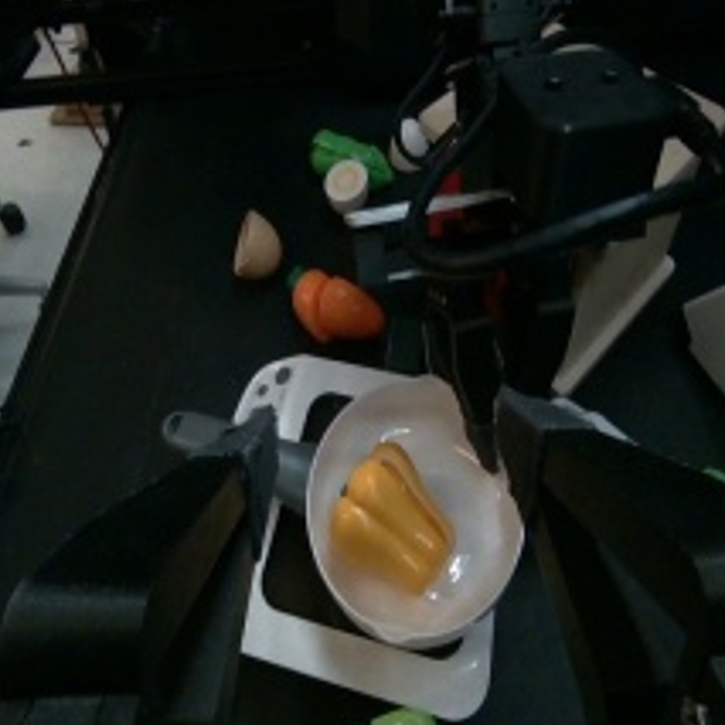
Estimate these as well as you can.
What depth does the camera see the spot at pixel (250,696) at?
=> The scene depth at the spot at pixel (250,696) is 299 mm.
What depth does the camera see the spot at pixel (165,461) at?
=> The scene depth at the spot at pixel (165,461) is 383 mm.
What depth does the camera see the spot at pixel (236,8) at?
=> The scene depth at the spot at pixel (236,8) is 718 mm.
